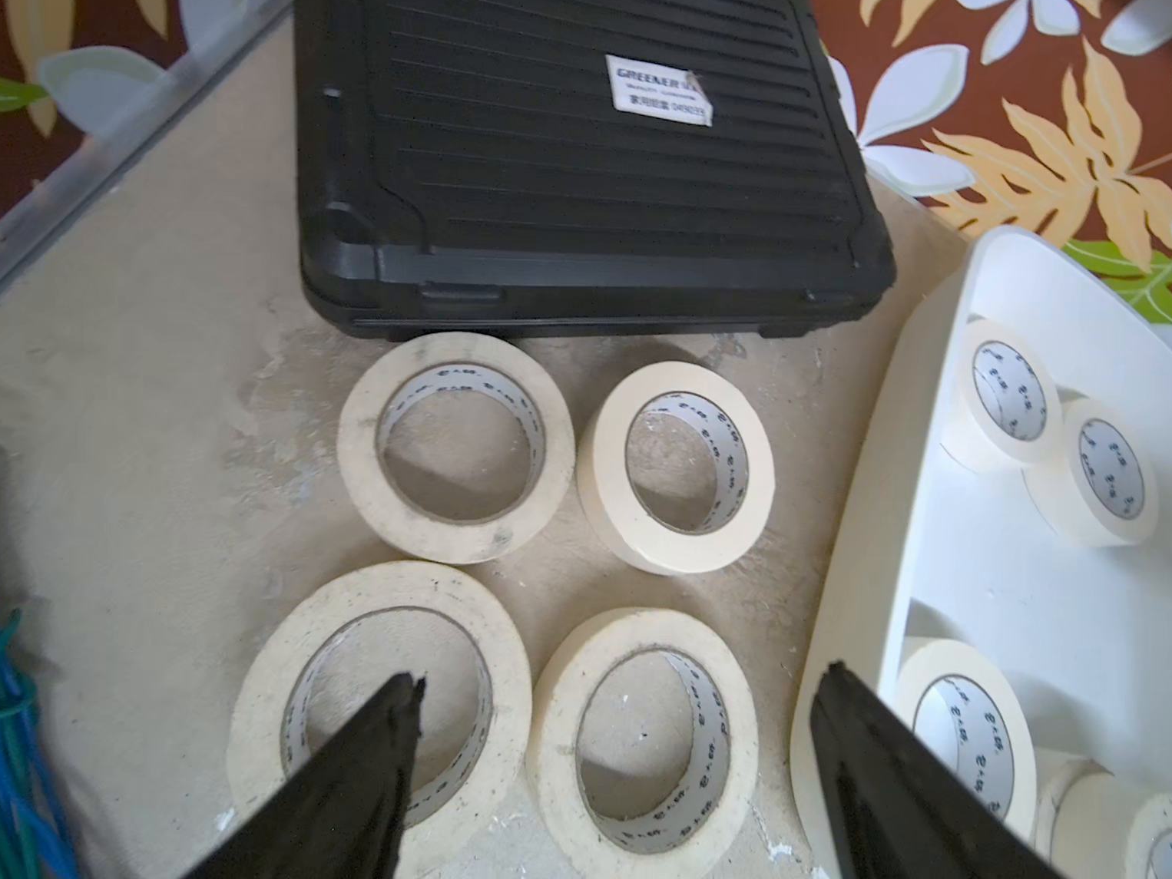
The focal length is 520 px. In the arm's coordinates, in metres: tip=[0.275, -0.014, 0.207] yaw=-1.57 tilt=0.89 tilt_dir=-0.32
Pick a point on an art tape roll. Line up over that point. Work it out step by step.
Art tape roll: pixel (672, 842)
Spot straight below the gripper: (503, 654)
Error right in the image ~ 0.085 m
Error up in the image ~ -0.078 m
Image right, in the arm's axes = (cos(yaw), sin(yaw)) = (cos(-1.57), sin(-1.57)) = (0.001, -1.000)
Image up, in the arm's axes = (-sin(yaw), cos(yaw)) = (1.000, 0.001)
Move = error right * image right + error up * image up = 0.085 * (0.001, -1.000) + (-0.078) * (1.000, 0.001) = (-0.078, -0.085) m
New position = tip + move = (0.275, -0.014) + (-0.078, -0.085) = (0.197, -0.099) m
Length of the move = sqrt((-0.078)**2 + (-0.085)**2) = 0.115 m
Already lined up (within 0.02 m)? 0.115 >= 0.02, so no
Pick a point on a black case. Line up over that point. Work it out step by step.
Black case: pixel (504, 209)
Spot straight below the gripper: (503, 654)
Error right in the image ~ -0.021 m
Error up in the image ~ 0.193 m
Image right, in the arm's axes = (cos(yaw), sin(yaw)) = (cos(-1.57), sin(-1.57)) = (0.001, -1.000)
Image up, in the arm's axes = (-sin(yaw), cos(yaw)) = (1.000, 0.001)
Move = error right * image right + error up * image up = -0.021 * (0.001, -1.000) + 0.193 * (1.000, 0.001) = (0.193, 0.021) m
New position = tip + move = (0.275, -0.014) + (0.193, 0.021) = (0.468, 0.007) m
Length of the move = sqrt(0.193**2 + 0.021**2) = 0.194 m
Already lined up (within 0.02 m)? 0.194 >= 0.02, so no
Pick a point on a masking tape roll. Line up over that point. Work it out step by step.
Masking tape roll: pixel (995, 442)
Spot straight below the gripper: (503, 654)
Error right in the image ~ 0.356 m
Error up in the image ~ 0.129 m
Image right, in the arm's axes = (cos(yaw), sin(yaw)) = (cos(-1.57), sin(-1.57)) = (0.001, -1.000)
Image up, in the arm's axes = (-sin(yaw), cos(yaw)) = (1.000, 0.001)
Move = error right * image right + error up * image up = 0.356 * (0.001, -1.000) + 0.129 * (1.000, 0.001) = (0.129, -0.356) m
New position = tip + move = (0.275, -0.014) + (0.129, -0.356) = (0.404, -0.370) m
Length of the move = sqrt(0.129**2 + (-0.356)**2) = 0.379 m
Already lined up (within 0.02 m)? 0.379 >= 0.02, so no
